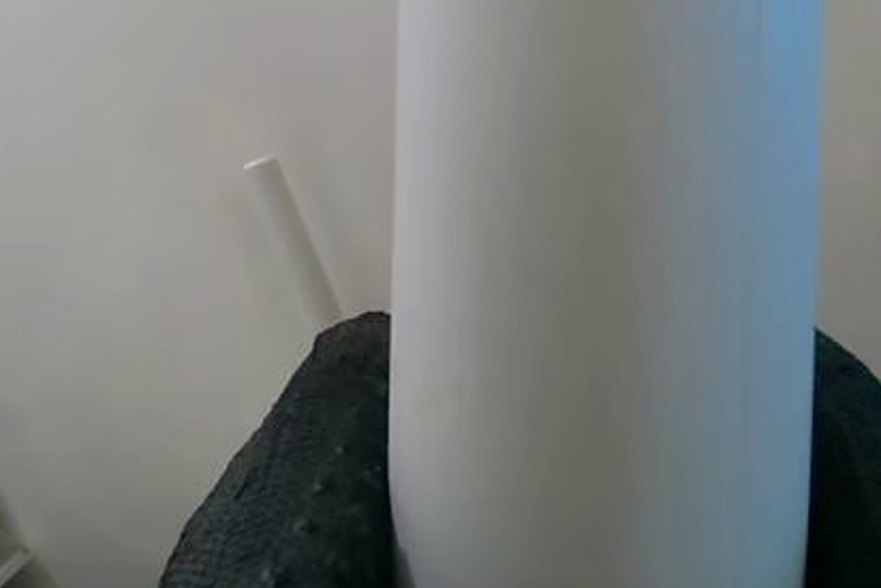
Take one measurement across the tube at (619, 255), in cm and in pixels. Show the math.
Actual size: about 3.1 cm
Opposite edges: (395, 251), (816, 259)
Size in pixels = sqrt((816 - 395)^2 + (259 - 251)^2) = 421 px
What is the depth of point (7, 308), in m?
0.769
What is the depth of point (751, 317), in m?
0.060
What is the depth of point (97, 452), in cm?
81.2
